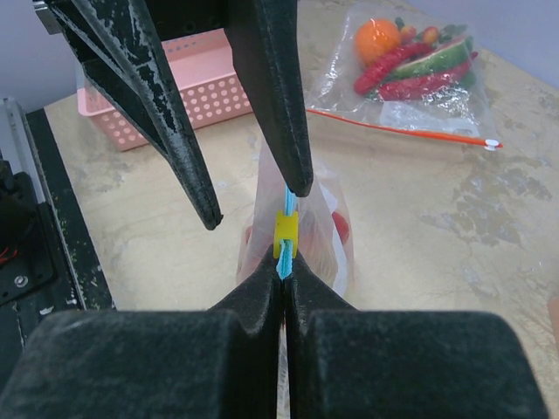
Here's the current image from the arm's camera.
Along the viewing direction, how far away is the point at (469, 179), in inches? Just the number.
17.8
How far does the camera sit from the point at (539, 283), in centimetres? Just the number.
37.4
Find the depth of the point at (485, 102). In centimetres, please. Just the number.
51.1
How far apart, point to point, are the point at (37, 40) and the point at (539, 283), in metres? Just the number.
0.801
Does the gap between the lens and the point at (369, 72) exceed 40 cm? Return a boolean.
True
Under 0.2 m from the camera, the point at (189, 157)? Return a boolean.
True
